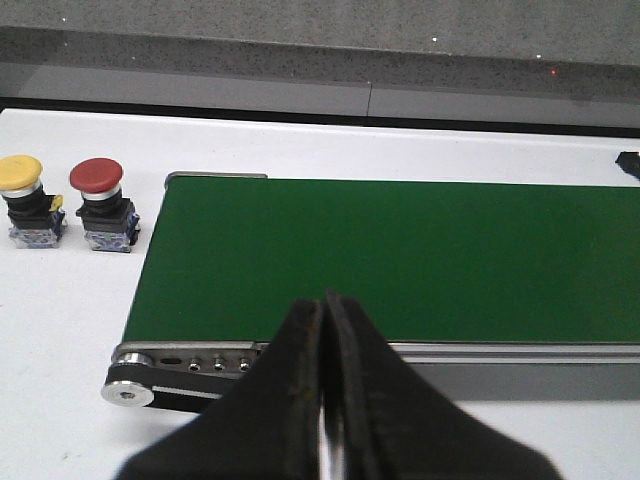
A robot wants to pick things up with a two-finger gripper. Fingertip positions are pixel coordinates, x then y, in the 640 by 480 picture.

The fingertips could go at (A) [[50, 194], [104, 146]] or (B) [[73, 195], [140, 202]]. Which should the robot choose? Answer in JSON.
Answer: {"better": "B", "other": "misses"}

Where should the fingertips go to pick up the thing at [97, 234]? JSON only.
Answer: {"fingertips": [[64, 211], [143, 191]]}

